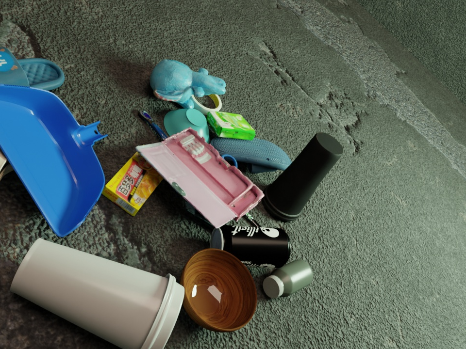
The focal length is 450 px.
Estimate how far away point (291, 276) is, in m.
0.883
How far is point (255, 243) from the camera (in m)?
0.838
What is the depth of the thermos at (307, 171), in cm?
102.0
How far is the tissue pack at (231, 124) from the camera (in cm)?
109.4
